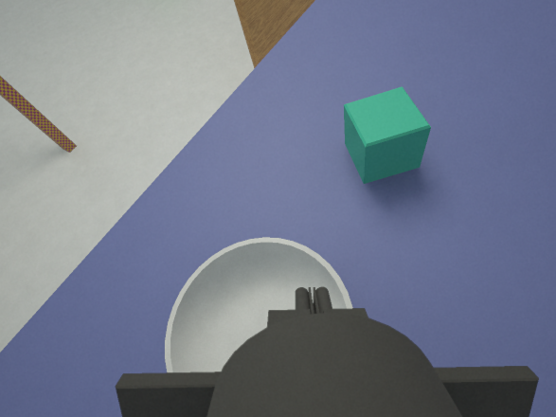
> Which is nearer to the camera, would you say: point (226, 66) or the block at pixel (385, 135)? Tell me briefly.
The closer one is the block at pixel (385, 135).
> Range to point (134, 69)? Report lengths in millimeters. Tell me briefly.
I'd estimate 1774 millimetres.
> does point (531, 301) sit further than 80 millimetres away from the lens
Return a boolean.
true
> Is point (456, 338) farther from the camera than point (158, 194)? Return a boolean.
false
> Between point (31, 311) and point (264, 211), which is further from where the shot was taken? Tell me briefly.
Point (31, 311) is further away.
